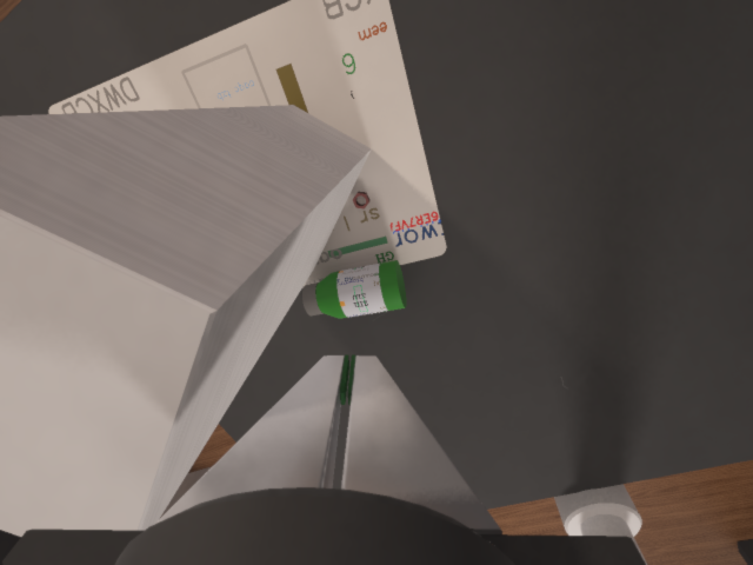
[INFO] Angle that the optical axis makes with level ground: 62°
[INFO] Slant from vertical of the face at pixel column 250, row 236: 0°
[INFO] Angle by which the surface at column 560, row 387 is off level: 0°
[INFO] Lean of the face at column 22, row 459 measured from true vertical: 90°
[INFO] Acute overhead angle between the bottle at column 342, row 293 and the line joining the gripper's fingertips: 14°
